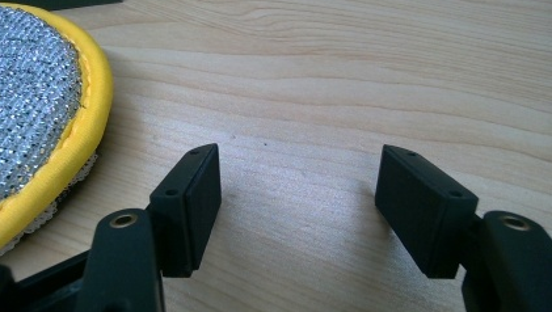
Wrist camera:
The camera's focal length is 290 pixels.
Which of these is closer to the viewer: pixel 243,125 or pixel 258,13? pixel 243,125
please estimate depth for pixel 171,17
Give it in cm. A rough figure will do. 16
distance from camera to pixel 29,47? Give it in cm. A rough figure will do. 11
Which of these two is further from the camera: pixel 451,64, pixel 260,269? pixel 451,64
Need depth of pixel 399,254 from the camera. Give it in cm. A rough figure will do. 10
